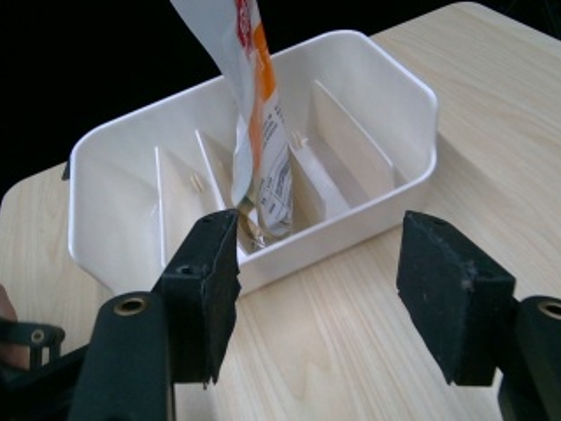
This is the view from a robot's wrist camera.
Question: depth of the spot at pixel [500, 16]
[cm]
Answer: 42.6

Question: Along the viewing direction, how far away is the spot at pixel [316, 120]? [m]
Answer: 0.347

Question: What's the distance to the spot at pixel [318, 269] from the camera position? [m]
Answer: 0.275

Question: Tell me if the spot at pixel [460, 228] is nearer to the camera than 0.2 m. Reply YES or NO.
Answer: NO

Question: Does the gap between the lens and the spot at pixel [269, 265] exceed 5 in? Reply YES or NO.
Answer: YES

